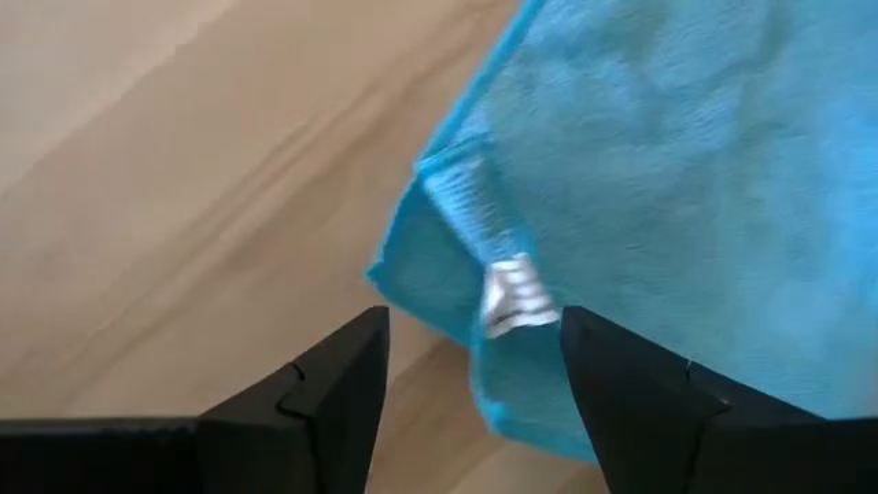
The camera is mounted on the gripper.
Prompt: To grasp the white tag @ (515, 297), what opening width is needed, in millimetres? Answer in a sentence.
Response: The true width of the white tag @ (515, 297) is 18 mm.

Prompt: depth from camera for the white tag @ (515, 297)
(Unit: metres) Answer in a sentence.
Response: The white tag @ (515, 297) has a depth from the camera of 0.128 m.

